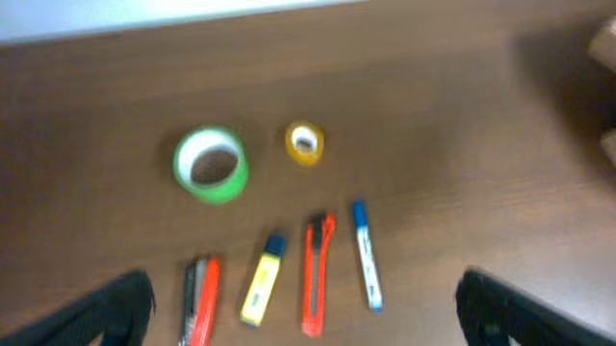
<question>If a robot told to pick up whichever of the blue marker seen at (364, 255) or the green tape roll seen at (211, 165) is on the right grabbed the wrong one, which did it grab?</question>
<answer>The green tape roll.</answer>
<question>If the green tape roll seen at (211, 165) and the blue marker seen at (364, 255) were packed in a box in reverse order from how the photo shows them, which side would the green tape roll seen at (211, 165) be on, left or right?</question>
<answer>Right.</answer>
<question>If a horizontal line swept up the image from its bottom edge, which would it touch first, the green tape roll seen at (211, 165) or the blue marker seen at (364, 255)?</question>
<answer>The blue marker.</answer>
